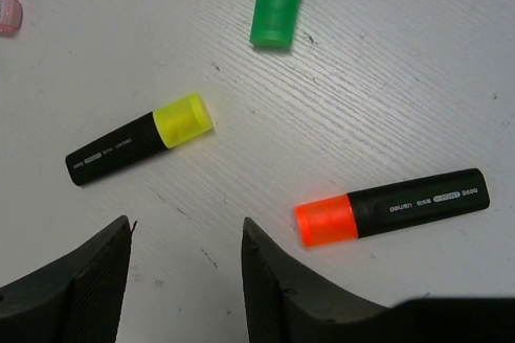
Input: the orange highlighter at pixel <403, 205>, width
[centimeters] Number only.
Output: 2.6
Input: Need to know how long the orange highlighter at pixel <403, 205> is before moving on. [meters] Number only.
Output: 0.104
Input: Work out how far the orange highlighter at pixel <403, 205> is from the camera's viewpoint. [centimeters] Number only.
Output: 23.1
